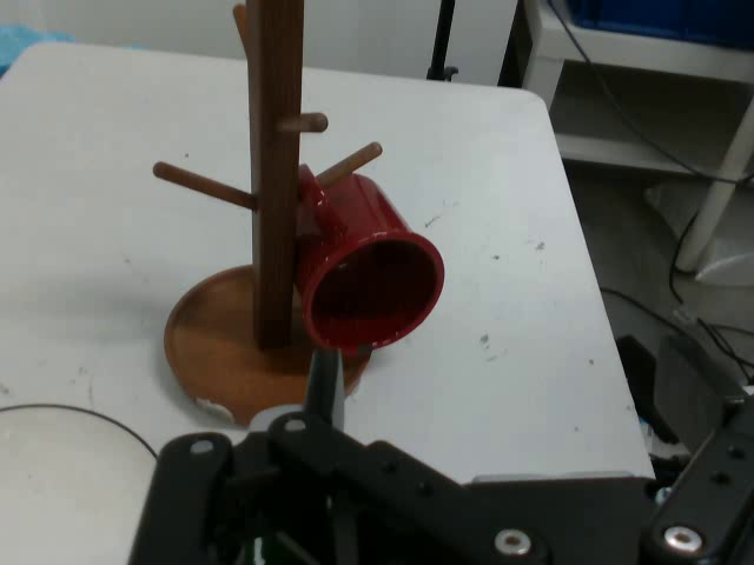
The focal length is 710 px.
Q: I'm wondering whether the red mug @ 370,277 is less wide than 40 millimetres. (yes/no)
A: no
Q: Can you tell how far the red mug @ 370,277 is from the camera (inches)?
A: approximately 21 inches
